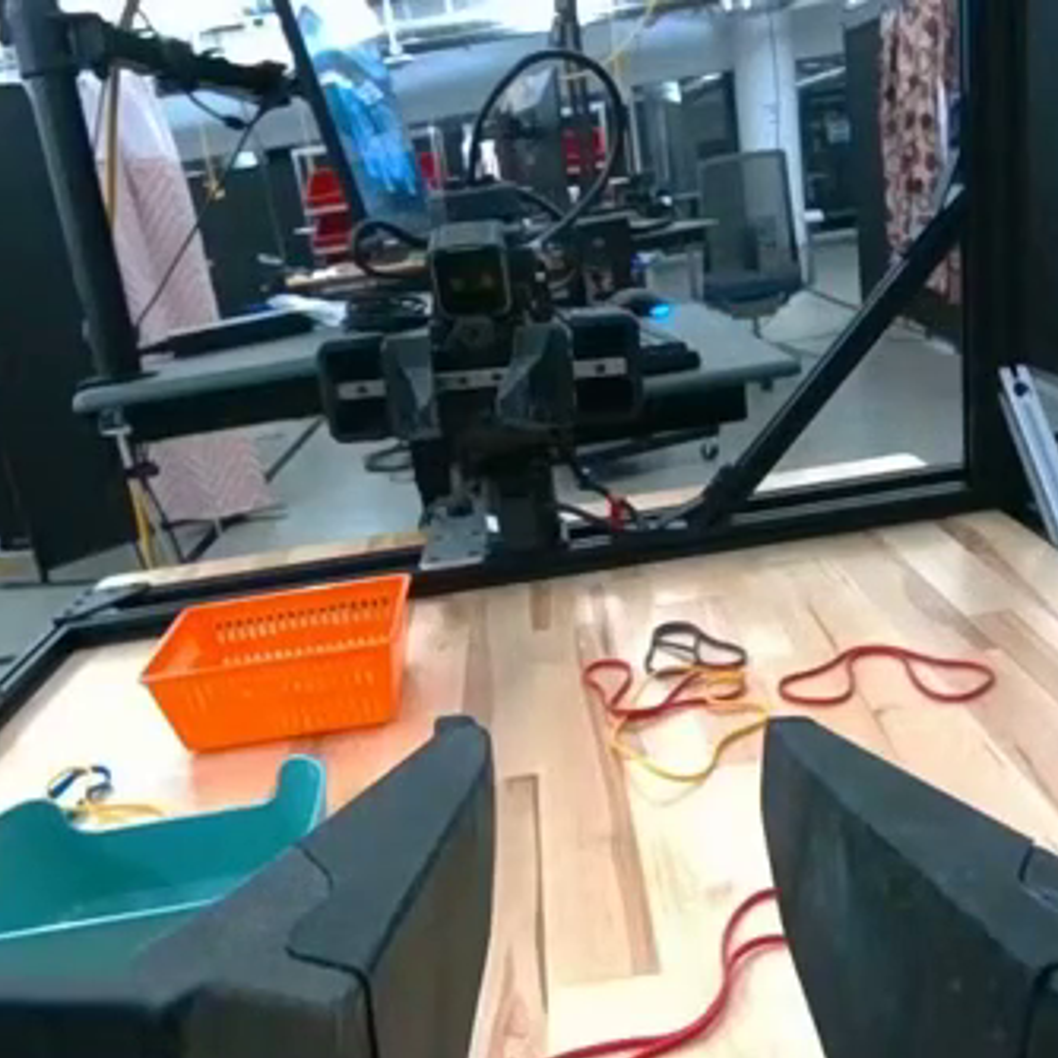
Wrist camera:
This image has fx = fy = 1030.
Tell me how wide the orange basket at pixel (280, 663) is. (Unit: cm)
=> 14.7 cm
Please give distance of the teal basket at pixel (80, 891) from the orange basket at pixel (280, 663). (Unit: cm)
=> 16.1 cm
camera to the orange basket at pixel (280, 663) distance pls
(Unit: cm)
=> 57.8 cm
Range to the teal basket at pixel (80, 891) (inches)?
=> 18.3 in
